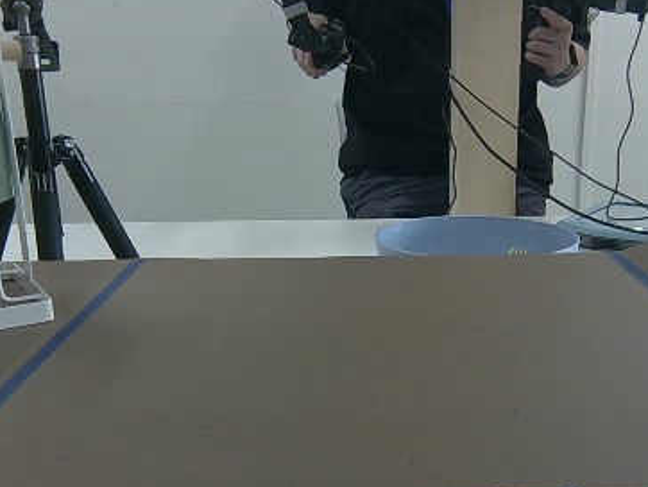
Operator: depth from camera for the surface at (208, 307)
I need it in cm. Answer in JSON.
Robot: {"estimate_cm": 57}
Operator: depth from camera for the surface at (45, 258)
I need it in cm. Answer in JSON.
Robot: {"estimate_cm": 83}
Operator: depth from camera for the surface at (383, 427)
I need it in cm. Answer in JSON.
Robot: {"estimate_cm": 38}
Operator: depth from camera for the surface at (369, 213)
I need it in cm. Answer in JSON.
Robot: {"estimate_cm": 155}
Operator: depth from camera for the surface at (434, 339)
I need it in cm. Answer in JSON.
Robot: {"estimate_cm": 50}
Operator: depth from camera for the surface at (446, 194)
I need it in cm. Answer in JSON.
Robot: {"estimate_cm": 152}
